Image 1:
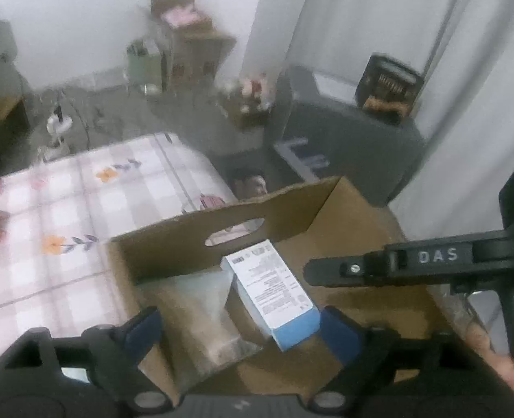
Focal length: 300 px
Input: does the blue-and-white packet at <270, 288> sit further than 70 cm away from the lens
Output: No
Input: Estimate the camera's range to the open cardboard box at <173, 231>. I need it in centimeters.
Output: It's about 27.3 cm away.
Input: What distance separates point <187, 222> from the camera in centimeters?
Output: Approximately 27.6 cm.
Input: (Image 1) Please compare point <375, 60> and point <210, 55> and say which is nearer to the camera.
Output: That would be point <375, 60>.
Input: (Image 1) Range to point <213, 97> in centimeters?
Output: 153.1 cm, roughly.
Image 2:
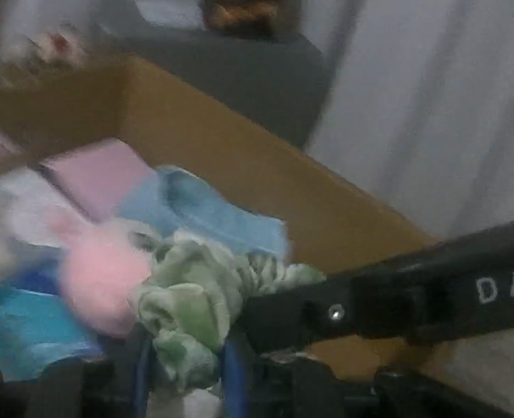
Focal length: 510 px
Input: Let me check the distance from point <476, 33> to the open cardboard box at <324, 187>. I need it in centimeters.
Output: That's roughly 88.4 cm.
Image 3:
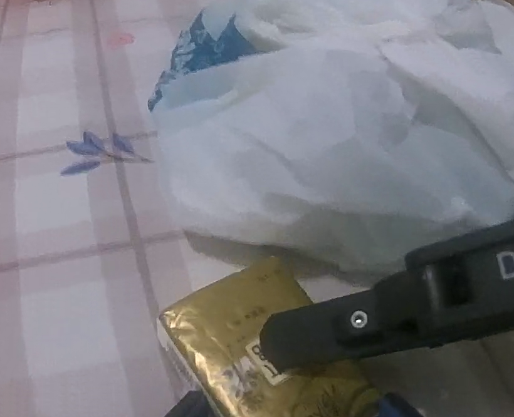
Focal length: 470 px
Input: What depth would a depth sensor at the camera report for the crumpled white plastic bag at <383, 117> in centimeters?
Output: Somewhere near 17.7 cm.
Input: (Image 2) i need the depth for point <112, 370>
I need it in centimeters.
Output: 9.9 cm.
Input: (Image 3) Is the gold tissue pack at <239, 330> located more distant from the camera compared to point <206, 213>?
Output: No
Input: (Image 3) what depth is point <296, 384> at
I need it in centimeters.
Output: Maybe 14.4 cm.
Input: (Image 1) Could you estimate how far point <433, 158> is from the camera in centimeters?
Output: Approximately 100.2 cm.
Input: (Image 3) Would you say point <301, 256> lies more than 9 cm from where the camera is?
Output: Yes
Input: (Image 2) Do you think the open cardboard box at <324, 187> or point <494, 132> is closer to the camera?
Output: The open cardboard box at <324, 187> sits closer.
